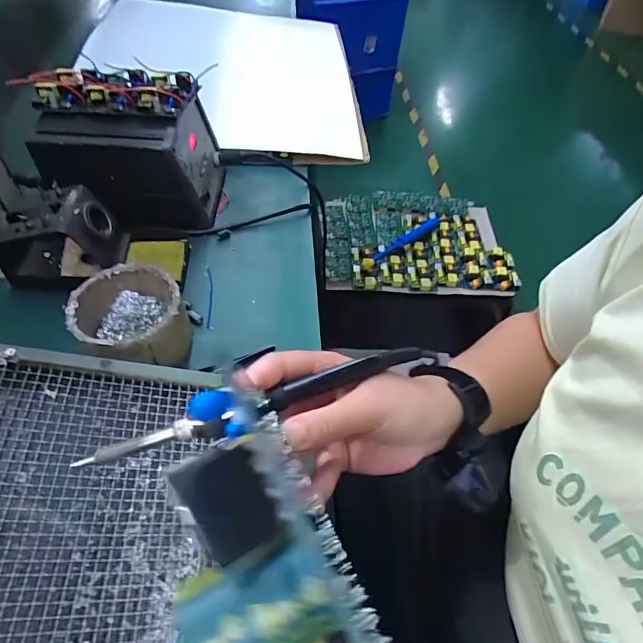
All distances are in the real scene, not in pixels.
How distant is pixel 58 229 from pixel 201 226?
0.540 ft

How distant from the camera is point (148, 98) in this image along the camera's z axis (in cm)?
44.6

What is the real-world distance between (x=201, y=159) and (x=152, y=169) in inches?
2.63

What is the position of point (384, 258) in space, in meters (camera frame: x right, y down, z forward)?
(0.165, -0.167, 1.160)

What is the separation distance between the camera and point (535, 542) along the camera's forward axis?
9.73 inches

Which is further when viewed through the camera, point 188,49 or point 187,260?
point 188,49

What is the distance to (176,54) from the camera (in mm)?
1020

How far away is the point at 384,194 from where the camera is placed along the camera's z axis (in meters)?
1.31

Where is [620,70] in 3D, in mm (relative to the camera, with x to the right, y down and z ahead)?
(1457, -1222, 2145)

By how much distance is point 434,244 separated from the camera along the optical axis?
3.951 ft

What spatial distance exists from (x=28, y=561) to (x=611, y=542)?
0.30 metres

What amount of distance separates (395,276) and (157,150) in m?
0.79

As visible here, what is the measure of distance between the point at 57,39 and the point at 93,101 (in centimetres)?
102.4

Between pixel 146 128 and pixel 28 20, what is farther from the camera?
pixel 28 20

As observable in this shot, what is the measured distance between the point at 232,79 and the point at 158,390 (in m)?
1.07

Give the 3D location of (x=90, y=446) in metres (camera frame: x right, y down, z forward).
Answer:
(-0.147, 0.079, 0.280)

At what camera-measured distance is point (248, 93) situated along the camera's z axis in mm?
1240

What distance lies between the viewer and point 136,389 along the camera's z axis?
31.4cm

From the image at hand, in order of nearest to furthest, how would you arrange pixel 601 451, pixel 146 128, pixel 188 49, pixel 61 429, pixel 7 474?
1. pixel 601 451
2. pixel 7 474
3. pixel 61 429
4. pixel 146 128
5. pixel 188 49

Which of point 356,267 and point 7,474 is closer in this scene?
point 7,474

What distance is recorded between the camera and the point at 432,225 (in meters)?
1.24

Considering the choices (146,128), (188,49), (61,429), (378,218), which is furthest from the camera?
(378,218)

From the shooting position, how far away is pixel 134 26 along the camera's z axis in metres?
0.91
